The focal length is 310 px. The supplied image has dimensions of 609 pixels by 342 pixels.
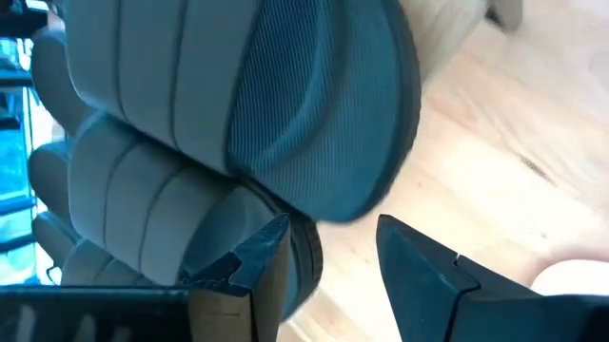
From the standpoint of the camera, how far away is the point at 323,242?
336 millimetres

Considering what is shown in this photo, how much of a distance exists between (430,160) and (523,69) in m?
0.086

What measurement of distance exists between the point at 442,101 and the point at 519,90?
0.048 meters

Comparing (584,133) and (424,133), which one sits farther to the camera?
(424,133)

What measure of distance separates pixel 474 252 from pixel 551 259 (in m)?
0.050

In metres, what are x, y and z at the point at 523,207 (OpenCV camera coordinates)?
(0.158, 0.024, 0.221)

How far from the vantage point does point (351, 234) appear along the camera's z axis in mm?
312

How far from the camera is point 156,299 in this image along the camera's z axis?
0.035 metres

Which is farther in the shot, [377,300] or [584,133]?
[377,300]

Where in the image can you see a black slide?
[306,256]

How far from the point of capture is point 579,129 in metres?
0.193

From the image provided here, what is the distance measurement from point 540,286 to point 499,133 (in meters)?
0.119

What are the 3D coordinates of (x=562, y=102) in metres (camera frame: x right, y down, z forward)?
(0.163, -0.046, 0.194)

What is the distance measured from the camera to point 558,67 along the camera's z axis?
0.191 metres

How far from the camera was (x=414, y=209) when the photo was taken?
26.7cm

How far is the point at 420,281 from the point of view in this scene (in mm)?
71

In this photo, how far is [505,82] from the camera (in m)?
0.207

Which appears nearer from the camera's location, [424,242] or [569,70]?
[424,242]
